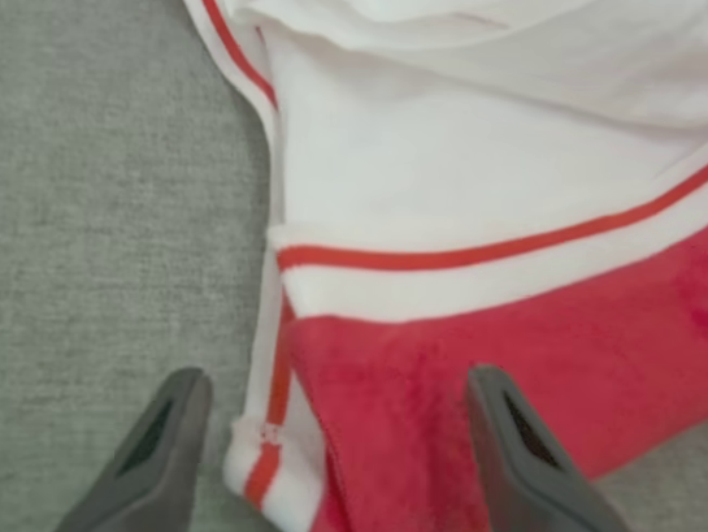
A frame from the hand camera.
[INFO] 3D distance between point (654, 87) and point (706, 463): 8.1 cm
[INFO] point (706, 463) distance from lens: 12.6 cm
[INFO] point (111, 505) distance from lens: 7.2 cm
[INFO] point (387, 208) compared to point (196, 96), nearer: point (387, 208)
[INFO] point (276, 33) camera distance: 14.5 cm
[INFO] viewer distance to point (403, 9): 14.4 cm
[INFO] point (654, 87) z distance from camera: 14.9 cm
